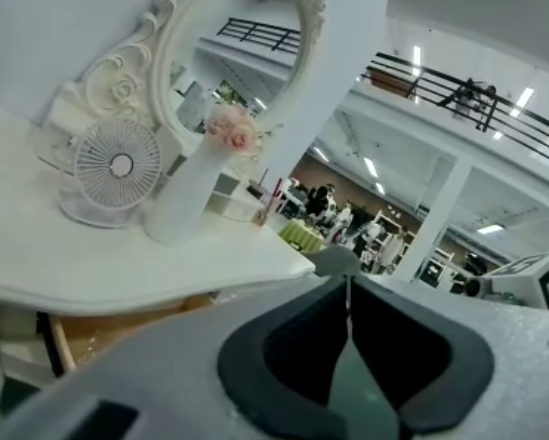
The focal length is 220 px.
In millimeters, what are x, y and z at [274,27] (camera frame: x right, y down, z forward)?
(-311, -4435, 4176)

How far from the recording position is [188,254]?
1.651 ft

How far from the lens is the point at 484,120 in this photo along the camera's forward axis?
1.993m

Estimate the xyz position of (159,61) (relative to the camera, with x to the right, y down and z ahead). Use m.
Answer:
(-0.307, -0.355, 0.462)

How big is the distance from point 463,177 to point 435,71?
1.858 metres

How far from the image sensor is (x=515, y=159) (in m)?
1.559

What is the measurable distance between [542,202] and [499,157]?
79.6cm

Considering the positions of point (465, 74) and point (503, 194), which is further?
point (465, 74)

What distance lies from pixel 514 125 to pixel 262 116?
141.25 inches

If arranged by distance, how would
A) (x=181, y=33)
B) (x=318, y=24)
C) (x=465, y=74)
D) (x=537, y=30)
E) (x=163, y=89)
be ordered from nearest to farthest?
(x=181, y=33)
(x=163, y=89)
(x=318, y=24)
(x=537, y=30)
(x=465, y=74)

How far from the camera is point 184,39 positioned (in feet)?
1.496

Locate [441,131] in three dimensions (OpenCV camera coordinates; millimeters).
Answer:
(2073, -1073, 2125)

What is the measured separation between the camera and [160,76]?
490 millimetres

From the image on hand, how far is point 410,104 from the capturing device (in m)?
2.318

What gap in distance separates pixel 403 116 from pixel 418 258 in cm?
190.3

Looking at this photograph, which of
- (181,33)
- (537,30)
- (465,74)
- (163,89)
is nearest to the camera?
(181,33)

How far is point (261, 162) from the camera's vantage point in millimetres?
959

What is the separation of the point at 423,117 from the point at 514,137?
4.809ft

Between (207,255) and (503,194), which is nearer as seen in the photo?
(207,255)

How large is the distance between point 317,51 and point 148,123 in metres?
0.661

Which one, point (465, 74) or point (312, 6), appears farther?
point (465, 74)

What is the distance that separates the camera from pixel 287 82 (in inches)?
31.59

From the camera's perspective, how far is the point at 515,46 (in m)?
1.504
